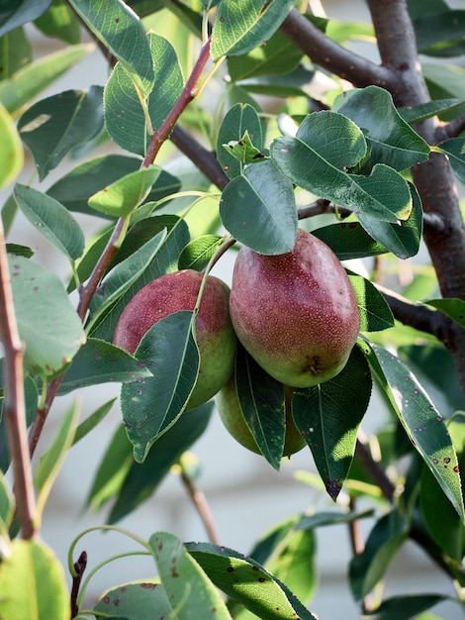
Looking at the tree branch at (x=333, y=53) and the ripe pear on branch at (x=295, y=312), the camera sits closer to the ripe pear on branch.
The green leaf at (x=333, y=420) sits 657 millimetres from the camera.
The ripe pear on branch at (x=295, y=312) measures 63 millimetres across.
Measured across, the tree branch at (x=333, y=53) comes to 16 millimetres.
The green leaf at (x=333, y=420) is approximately 35 millimetres in width.
